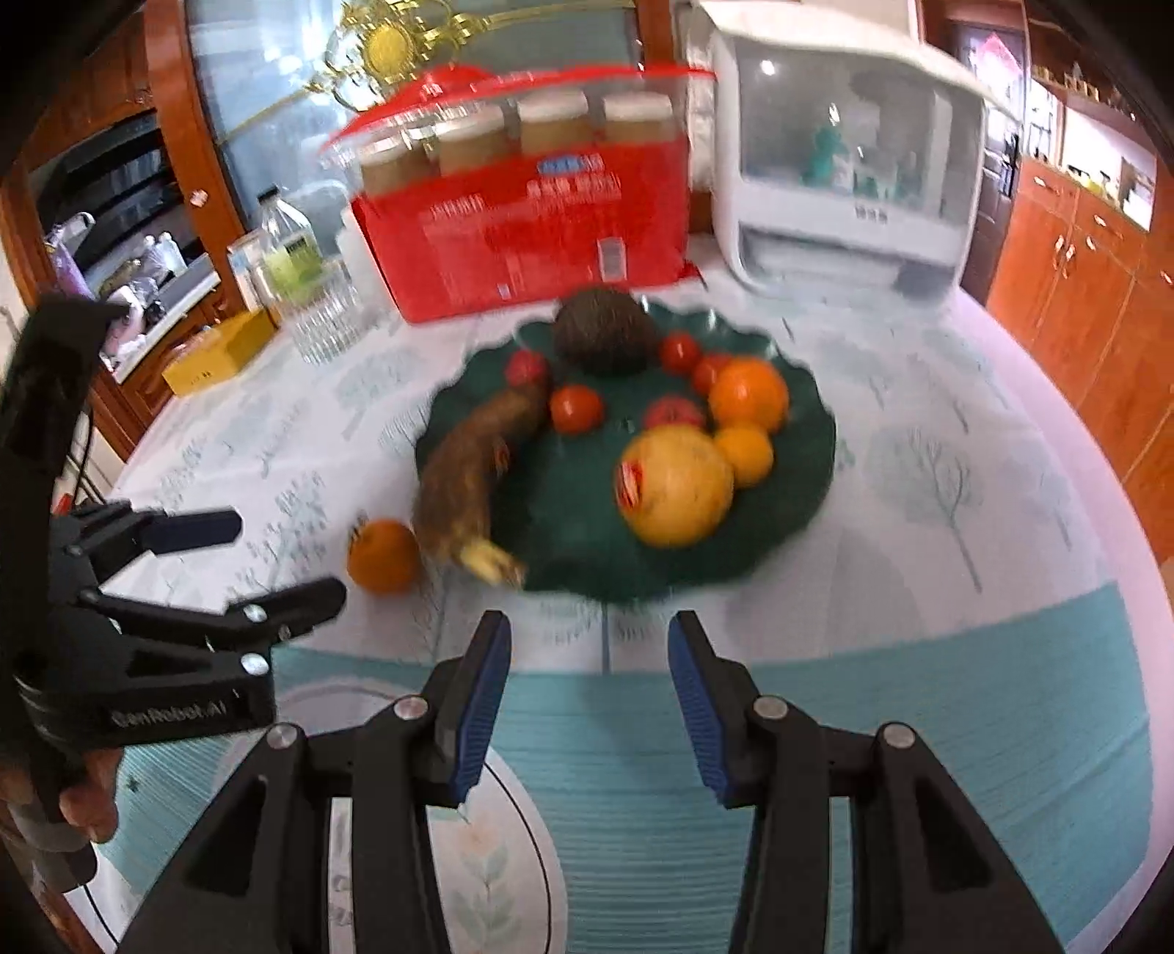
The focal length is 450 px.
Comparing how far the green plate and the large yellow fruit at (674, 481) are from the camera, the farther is the green plate.
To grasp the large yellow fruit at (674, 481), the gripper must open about 5.1 cm.
